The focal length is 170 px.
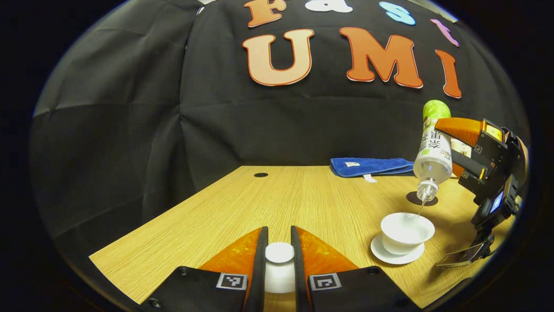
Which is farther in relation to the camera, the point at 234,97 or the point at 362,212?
the point at 234,97

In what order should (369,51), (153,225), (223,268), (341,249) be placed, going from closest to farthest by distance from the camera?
(223,268) < (341,249) < (153,225) < (369,51)

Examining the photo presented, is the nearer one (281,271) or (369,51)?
(281,271)

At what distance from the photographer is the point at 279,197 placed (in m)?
0.47

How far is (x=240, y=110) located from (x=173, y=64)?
16.41 inches

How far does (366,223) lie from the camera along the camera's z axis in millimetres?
294

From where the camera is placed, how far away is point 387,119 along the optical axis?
1.920 feet

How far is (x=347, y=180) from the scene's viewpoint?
55.8 cm

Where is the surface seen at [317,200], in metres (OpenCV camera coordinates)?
(0.111, 0.138, 0.437)

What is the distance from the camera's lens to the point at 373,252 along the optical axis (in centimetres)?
17.9

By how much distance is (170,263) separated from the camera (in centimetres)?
17.5

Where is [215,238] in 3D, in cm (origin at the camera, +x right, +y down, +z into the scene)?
(-11.6, 17.6, 26.4)

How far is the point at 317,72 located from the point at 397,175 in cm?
56.8

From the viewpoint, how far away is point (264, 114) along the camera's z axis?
2.242ft

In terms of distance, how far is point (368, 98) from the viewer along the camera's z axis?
58.8cm

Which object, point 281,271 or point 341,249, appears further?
point 341,249

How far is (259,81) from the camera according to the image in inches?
25.11

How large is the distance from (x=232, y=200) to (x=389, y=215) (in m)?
0.39

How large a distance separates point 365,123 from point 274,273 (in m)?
0.71

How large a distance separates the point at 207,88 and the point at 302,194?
25.17 inches

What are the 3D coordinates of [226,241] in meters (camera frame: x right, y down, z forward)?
(-0.092, 0.177, 0.259)

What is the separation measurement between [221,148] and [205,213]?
0.45 metres

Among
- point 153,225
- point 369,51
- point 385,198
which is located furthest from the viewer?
point 369,51
